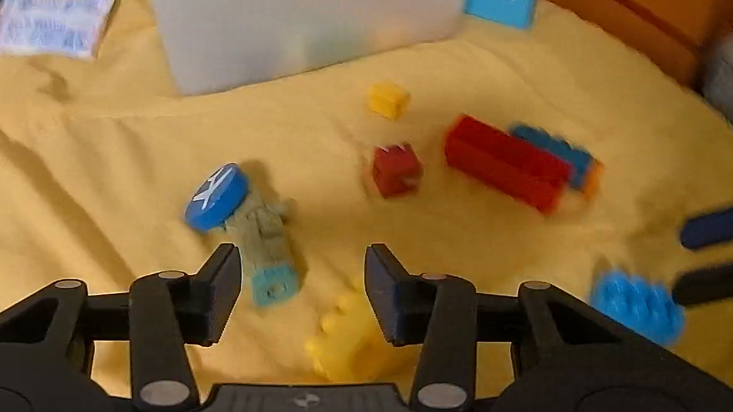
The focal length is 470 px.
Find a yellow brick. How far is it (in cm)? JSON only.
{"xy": [388, 100], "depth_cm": 29.8}
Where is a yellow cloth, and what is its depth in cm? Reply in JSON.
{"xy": [35, 172], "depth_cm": 25.9}
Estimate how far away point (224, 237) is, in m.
0.234
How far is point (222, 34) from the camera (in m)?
0.298
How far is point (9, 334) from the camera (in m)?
0.071
